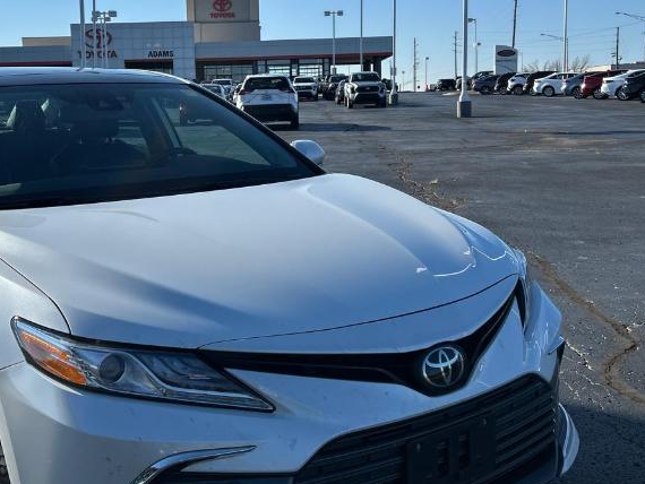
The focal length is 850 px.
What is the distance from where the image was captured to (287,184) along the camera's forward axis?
11.0 feet

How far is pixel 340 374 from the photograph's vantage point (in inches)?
83.6

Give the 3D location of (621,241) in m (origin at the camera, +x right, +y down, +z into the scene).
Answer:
(2.57, -0.02, 7.72)

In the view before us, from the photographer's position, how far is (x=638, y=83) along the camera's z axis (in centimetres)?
4628

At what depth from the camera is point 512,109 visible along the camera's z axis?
35992 mm

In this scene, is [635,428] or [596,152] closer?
[635,428]

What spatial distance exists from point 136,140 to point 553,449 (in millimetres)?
2013

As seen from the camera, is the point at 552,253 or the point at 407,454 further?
the point at 552,253

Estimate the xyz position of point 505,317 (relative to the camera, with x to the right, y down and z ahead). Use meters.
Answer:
(0.52, 0.21, 2.55)

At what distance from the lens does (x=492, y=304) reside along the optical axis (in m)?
2.50

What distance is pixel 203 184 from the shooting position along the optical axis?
10.6ft

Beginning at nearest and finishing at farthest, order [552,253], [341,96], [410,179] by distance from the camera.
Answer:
[552,253] < [410,179] < [341,96]

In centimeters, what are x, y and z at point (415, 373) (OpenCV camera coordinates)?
(23, 33, 221)

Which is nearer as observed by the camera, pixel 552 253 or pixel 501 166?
pixel 552 253

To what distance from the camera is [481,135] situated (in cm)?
2117

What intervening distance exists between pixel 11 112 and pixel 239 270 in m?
1.56

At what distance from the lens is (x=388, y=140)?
1985 centimetres

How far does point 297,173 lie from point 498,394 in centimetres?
152

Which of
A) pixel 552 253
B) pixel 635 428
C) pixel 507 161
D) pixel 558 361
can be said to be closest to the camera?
pixel 558 361

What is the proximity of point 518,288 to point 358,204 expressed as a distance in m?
0.68

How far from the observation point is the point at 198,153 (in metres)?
3.63

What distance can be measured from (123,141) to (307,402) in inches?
71.9

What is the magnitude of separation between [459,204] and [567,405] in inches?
234
